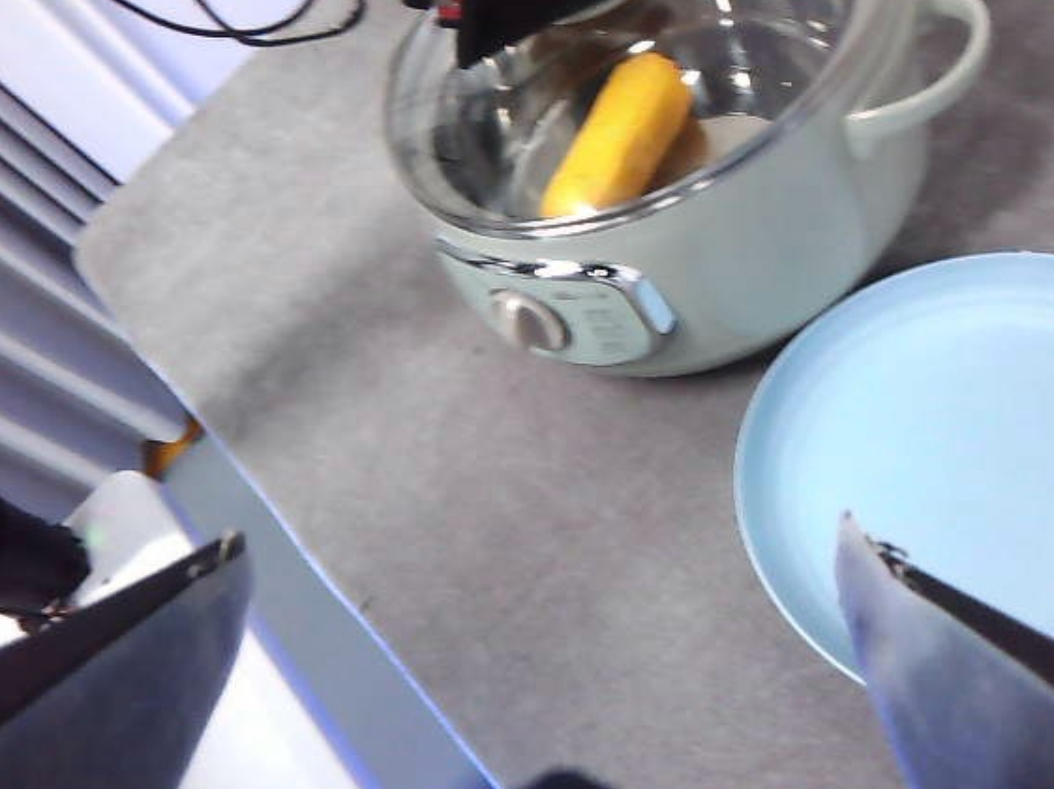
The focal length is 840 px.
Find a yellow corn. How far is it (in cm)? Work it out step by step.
Location: (616, 133)
Edge pixels: (582, 125), (659, 168)
Size in pixels = sqrt((659 - 582)**2 + (168 - 125)**2) = 88 px
Real size ~ 4.5 cm
Depth = focal length * real size / size in pixels = 840 * 4.5 / 88 = 43.0 cm
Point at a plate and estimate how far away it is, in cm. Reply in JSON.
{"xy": [968, 433], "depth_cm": 35.8}
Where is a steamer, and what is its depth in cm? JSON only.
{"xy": [687, 265], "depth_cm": 34.3}
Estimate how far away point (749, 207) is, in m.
0.328
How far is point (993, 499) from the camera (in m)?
0.342
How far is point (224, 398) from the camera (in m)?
0.582
